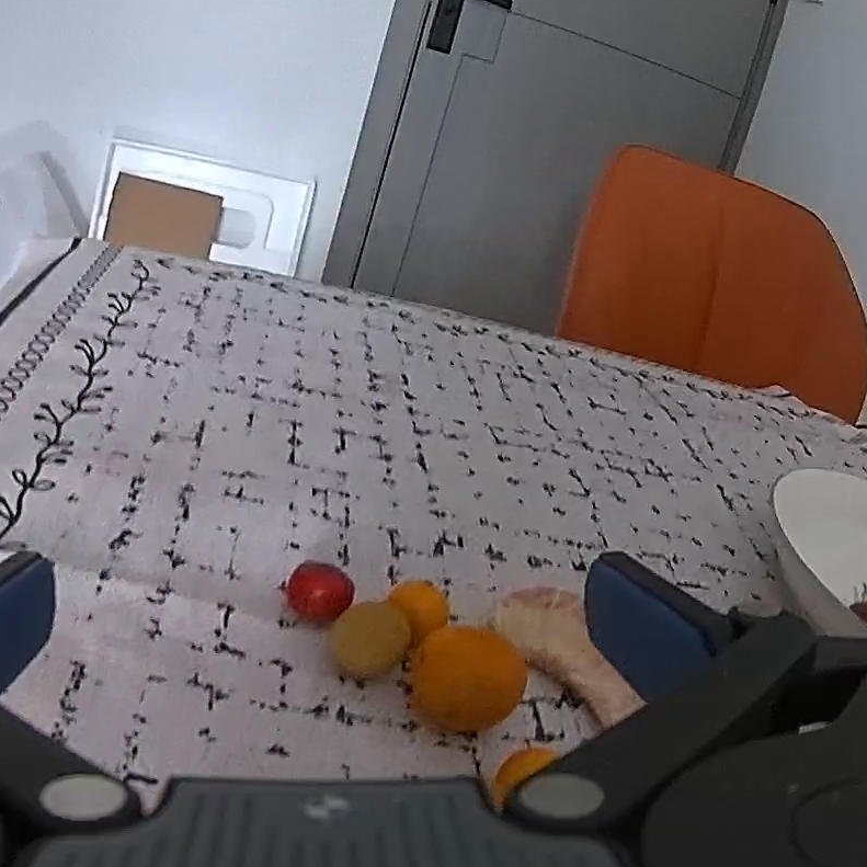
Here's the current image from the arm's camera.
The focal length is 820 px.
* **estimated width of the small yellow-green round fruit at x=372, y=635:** 1.1 inches
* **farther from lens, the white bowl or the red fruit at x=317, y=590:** the white bowl
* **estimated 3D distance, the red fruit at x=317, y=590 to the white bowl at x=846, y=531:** 13.7 inches
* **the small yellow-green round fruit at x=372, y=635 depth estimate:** 10.4 inches
